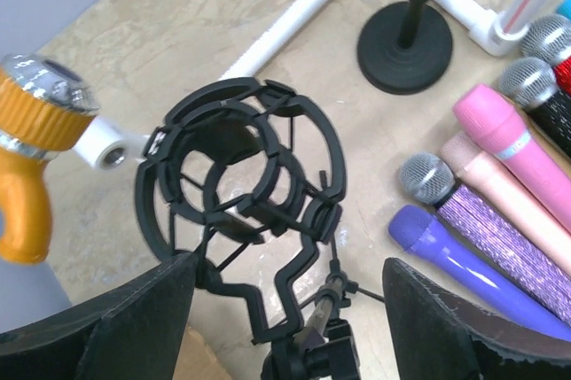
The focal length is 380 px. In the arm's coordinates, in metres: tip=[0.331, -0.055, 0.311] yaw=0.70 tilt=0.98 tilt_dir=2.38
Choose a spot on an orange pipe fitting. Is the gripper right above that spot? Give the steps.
Orange pipe fitting: at (16, 164)
Spot straight below the gripper: (291, 263)
Gap right in the image ≈ -0.121 m
Gap up in the image ≈ 0.042 m
Image right, in the arm's axes = (cos(yaw), sin(yaw)) = (cos(0.70), sin(0.70)) = (0.765, 0.644)
Image up, in the arm's axes = (-sin(yaw), cos(yaw)) = (-0.644, 0.765)
Move = gap right · image right + gap up · image up = -0.121 · (0.765, 0.644) + 0.042 · (-0.644, 0.765) = (-0.120, -0.046) m
Target = tip + move = (0.331, -0.055) + (-0.120, -0.046) = (0.211, -0.101) m
Distance to move = √((-0.120)² + (-0.046)²) = 0.129 m
Lined up (within 0.02 m)? 0.129 ≥ 0.02, so no
